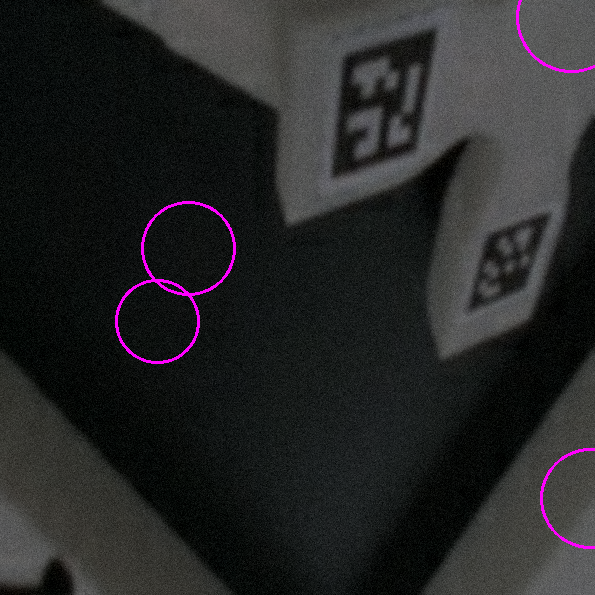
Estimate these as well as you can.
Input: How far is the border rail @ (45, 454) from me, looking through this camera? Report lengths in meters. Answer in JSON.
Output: {"estimate_m": 0.223}
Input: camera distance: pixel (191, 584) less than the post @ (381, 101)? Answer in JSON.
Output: {"estimate": false}
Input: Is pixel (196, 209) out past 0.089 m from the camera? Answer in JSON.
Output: {"estimate": true}
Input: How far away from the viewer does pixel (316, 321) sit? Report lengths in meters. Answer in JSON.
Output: {"estimate_m": 0.217}
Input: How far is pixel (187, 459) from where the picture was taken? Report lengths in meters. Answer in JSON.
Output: {"estimate_m": 0.237}
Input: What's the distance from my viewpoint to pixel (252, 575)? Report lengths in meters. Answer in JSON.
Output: {"estimate_m": 0.251}
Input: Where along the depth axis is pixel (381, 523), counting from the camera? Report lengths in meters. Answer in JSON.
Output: {"estimate_m": 0.240}
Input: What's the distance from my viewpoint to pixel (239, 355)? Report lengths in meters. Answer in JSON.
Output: {"estimate_m": 0.223}
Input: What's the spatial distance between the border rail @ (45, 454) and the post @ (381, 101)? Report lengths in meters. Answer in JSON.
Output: {"estimate_m": 0.140}
